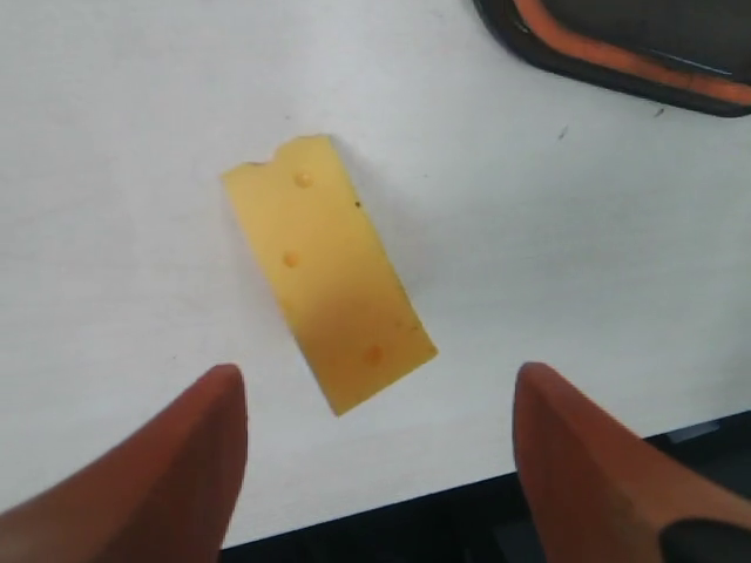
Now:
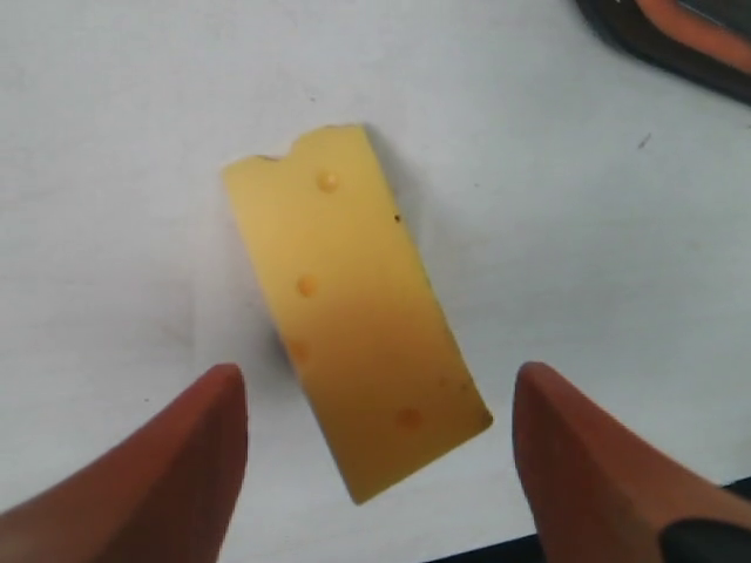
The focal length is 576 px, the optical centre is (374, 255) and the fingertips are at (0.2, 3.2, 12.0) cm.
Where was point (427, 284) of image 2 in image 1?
[383, 252]
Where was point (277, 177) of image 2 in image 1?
[264, 178]
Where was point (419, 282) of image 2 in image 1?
[376, 251]
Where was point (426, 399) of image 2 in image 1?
[386, 338]
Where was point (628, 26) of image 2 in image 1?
[529, 47]
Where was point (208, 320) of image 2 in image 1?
[218, 291]
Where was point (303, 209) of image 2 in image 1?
[282, 199]
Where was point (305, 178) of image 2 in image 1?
[285, 178]
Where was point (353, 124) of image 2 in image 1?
[320, 135]
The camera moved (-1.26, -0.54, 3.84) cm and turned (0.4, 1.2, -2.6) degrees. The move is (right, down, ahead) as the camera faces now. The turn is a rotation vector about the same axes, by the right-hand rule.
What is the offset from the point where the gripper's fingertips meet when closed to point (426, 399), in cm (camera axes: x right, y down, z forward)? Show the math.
Same point in image 1: (386, 338)
Lens distortion: small
With the camera's turn undone = (386, 338) rotated by (-0.4, -1.2, 2.6) degrees = (370, 342)
Disparity in y = 342 − 399 = -57 px
Pixels from centre = 342 − 255 = 87 px
Depth = (focal length × move down − pixels from centre × move ahead) ÷ disparity = (576 × (-0.54) − 87 × 3.84) ÷ (-57) = (-311.04 − 334.08) ÷ (-57) = -645.12 ÷ (-57) = 11.3 cm
Right of the camera = (x − centre x) × depth ÷ focal length = (426 − 374) × 11.3 ÷ 576 = 1.0 cm
Down from the camera = (y − centre y) × depth ÷ focal length = (399 − 255) × 11.3 ÷ 576 = 2.8 cm
From the fingertips = (right, down, depth) − fingertips = (1.0, 2.8, 11.3) − (0.2, 3.2, 12.0) = (0.8, -0.4, -0.7) cm
Would the fingertips close on that exact spot? yes
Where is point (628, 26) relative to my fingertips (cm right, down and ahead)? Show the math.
Same point in image 1: (529, 47)
Lens distortion: small
With the camera's turn undone = (529, 47) rotated by (-0.4, -1.2, 2.6) degrees = (525, 60)
Disparity in x = 525 − 628 = -103 px
Pixels from centre = 525 − 374 = 151 px
Depth = (focal length × move right − pixels from centre × move ahead) ÷ disparity = (576 × (-1.26) − 151 × 3.84) ÷ (-103) = (-725.76 − 579.84) ÷ (-103) = -1305.6 ÷ (-103) = 12.7 cm
Right of the camera = (x − centre x) × depth ÷ focal length = (628 − 374) × 12.7 ÷ 576 = 5.6 cm
Down from the camera = (y − centre y) × depth ÷ focal length = (26 − 255) × 12.7 ÷ 576 = -5.0 cm
From the fingertips = (right, down, depth) − fingertips = (5.6, -5.0, 12.7) − (0.2, 3.2, 12.0) = (5.4, -8.2, 0.7) cm
Would the fingertips close on that exact spot? no
